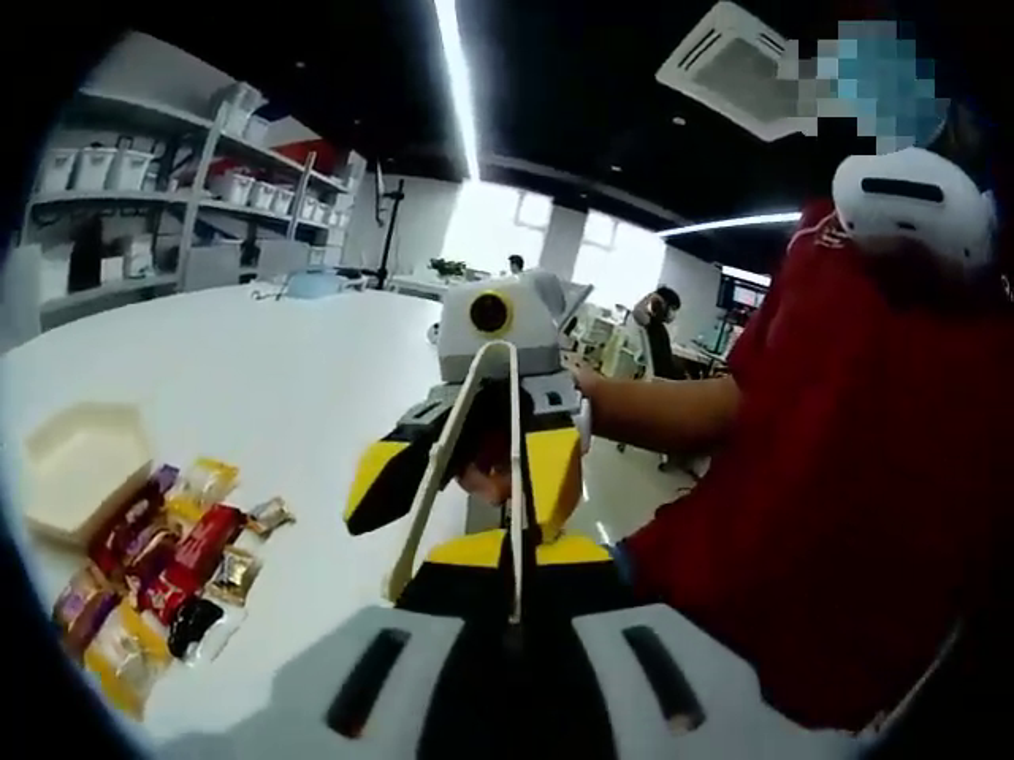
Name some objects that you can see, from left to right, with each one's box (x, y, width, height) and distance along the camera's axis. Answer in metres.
white storage bin: [249, 180, 30, 31], 1.945 m
white storage bin: [271, 187, 24, 28], 2.373 m

